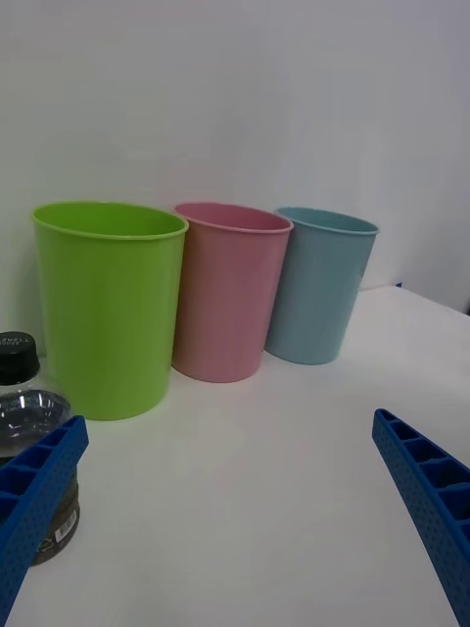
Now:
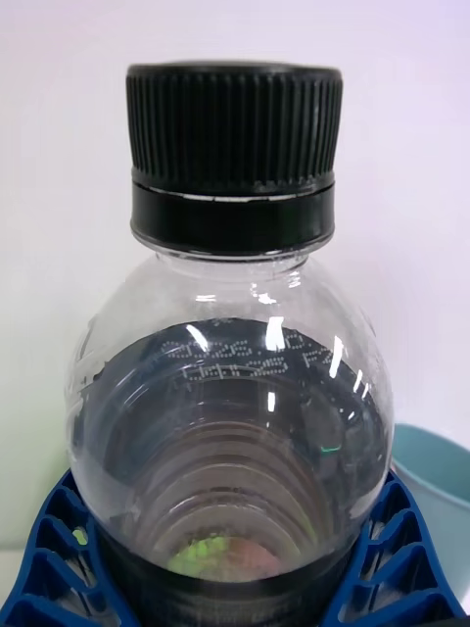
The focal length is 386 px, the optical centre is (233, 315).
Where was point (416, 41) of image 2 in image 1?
out of view
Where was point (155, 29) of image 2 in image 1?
out of view
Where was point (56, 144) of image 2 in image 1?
out of view
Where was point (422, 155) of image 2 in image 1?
out of view
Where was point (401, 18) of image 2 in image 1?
out of view
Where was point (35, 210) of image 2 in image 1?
out of view
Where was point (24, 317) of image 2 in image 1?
out of view
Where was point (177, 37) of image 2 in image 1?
out of view
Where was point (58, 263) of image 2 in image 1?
out of view
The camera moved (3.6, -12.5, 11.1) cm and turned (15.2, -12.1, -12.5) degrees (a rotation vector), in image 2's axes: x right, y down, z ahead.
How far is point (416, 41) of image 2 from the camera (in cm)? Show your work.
Same point in image 1: out of view, so can't triangulate
Estimated depth ≈ 40.5 cm
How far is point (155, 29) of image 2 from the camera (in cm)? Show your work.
Same point in image 1: out of view, so can't triangulate
Estimated depth ≈ 34.1 cm
